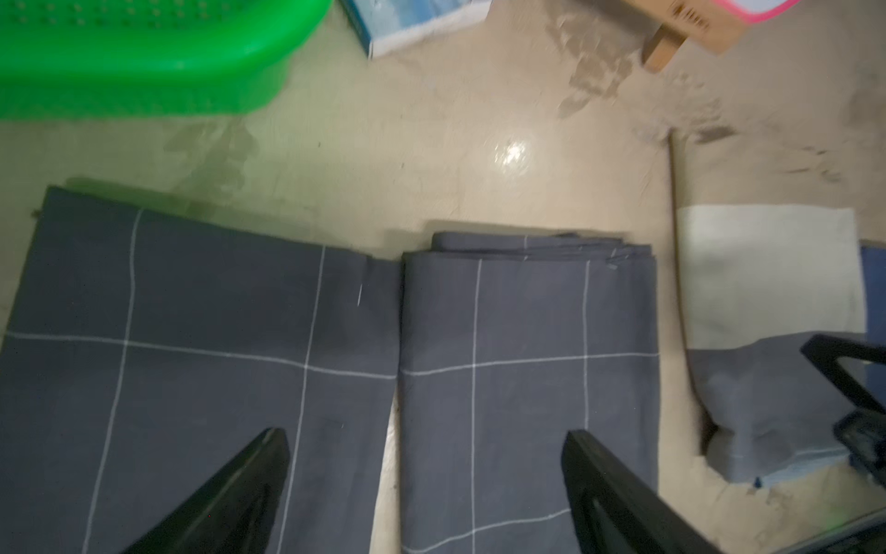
is it lined up with the folded pillowcase at column 527, row 358 within 4 centimetres or not
Return a boolean. false
is it lined up with the dark checked cloth at column 192, row 335 within 5 centimetres or not
Return a boolean. false
Is the dark checked cloth at column 192, row 335 still farther away than 11 centimetres along the line the tool tip is pointing? Return a boolean. false
Is the folded pillowcase at column 527, row 358 still farther away than 20 centimetres along the line the tool tip is pointing? Return a boolean. false
